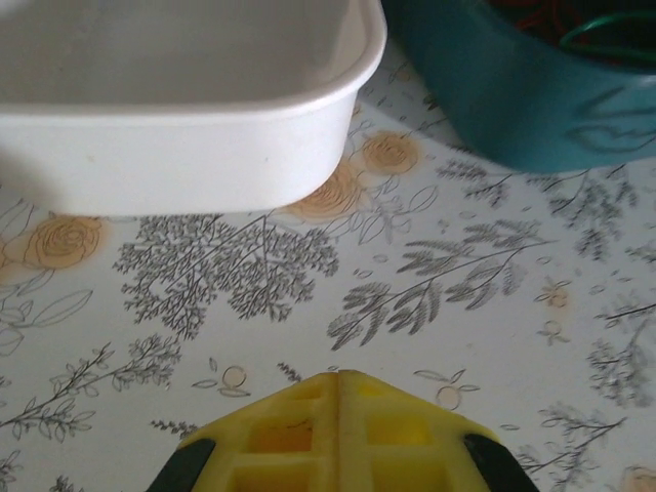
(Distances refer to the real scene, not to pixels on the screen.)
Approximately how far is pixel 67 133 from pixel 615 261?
209 mm

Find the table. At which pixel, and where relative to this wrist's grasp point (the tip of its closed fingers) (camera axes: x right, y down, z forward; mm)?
(461, 338), offset (46, 0, 54)

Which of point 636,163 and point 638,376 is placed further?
point 636,163

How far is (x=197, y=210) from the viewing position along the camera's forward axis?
0.16 meters

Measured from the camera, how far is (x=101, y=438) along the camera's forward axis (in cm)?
12.2

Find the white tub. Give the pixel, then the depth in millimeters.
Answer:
(205, 154), 125 millimeters

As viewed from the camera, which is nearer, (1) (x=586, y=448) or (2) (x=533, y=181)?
(1) (x=586, y=448)

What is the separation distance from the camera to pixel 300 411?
0.07 m

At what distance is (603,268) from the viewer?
0.17 metres

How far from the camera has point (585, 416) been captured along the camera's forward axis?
13.5 centimetres

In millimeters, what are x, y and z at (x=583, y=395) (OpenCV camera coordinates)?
(89, 52, 139)

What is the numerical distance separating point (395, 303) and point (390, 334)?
13mm

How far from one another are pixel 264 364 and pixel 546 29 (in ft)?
0.90

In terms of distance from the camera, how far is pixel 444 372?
140 mm

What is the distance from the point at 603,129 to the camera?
0.16 meters

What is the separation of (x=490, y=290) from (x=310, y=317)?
0.239ft

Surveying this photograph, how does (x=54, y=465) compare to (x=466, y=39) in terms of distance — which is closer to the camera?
(x=54, y=465)

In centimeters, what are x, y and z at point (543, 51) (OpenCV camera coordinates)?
(7.2, -6.6, 13.4)

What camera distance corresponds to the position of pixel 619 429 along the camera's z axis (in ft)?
0.44
